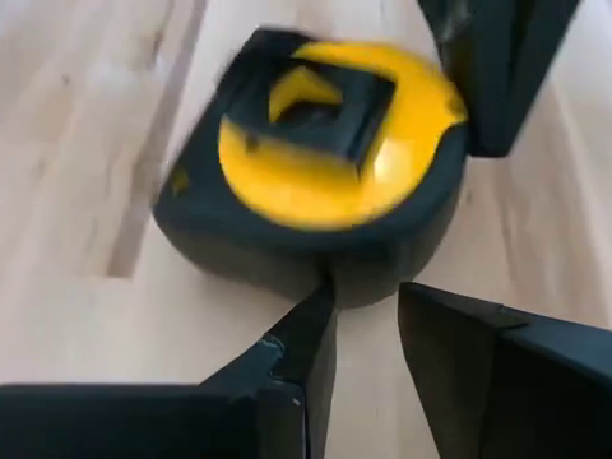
camera to the spot at pixel (463, 145) distance pls

4.0 inches or so.

Depth reading at the spot at pixel (264, 225)?

It's 3.8 inches away.

Give me the range from the camera to the spot at pixel (284, 249).

Estimated at 3.8 inches.

What's the spatial distance between the spot at pixel (284, 249) and the spot at pixel (264, 225)?

That's roughly 0.3 inches.

How far do you reckon the spot at pixel (316, 129) is from the spot at pixel (520, 284)?

About 3.8 inches.

What's the spatial distance between the spot at pixel (290, 253) and the spot at pixel (15, 315)?

About 3.9 inches, straight-line.

